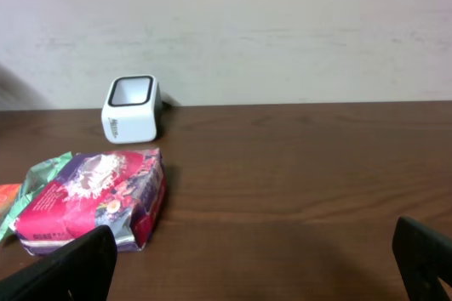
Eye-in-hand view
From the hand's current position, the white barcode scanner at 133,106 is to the left.
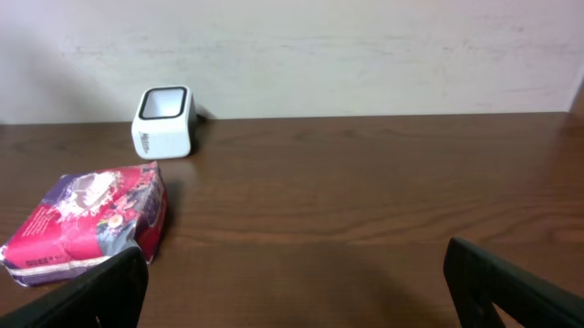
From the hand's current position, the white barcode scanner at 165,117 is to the left.
